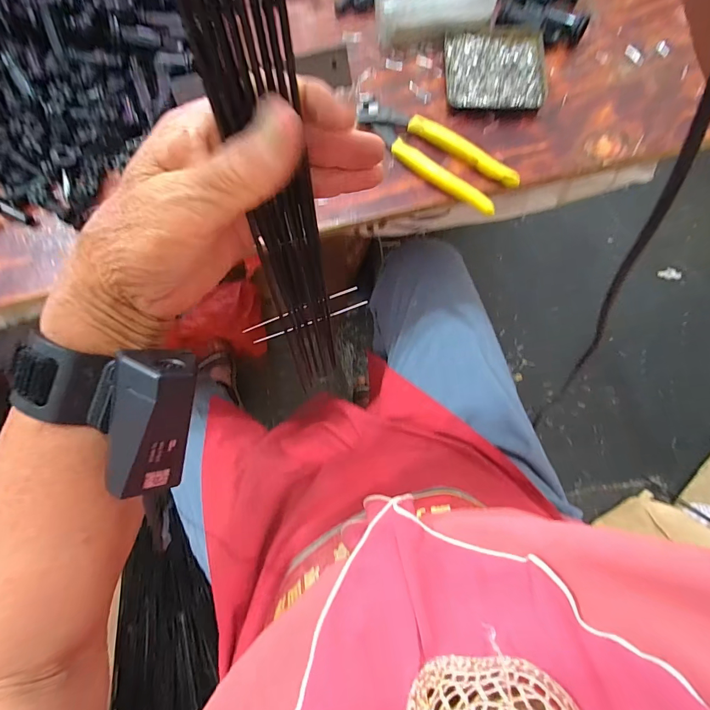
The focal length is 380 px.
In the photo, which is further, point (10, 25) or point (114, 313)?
point (10, 25)

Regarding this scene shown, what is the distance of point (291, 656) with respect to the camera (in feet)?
0.603

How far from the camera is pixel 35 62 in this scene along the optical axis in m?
0.370

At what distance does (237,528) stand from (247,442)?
12.5 cm

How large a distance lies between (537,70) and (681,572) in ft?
1.426

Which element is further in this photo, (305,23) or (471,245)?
(471,245)

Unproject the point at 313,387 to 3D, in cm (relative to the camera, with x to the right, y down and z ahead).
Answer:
(-11.7, 9.1, 105.2)

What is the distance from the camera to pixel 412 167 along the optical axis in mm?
358

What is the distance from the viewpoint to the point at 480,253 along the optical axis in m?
1.068

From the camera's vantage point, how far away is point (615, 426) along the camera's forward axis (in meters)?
0.963

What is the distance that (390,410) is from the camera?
1.541 feet

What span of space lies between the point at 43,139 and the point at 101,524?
0.376m

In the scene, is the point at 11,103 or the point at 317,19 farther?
the point at 317,19

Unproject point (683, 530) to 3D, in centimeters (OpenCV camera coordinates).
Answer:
(67.1, 35.8, 77.4)

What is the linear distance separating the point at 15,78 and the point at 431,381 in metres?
0.524

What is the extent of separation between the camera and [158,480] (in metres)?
0.183

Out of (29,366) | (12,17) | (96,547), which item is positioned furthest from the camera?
(12,17)

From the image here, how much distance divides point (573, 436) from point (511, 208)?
741 mm

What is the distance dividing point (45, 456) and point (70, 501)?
25 mm

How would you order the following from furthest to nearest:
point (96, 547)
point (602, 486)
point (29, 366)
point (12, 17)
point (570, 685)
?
point (602, 486) > point (12, 17) > point (96, 547) > point (29, 366) > point (570, 685)

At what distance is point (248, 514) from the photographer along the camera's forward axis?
433 mm

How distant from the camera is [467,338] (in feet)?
1.483

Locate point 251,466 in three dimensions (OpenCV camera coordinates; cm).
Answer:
(-13.2, 14.1, 47.9)
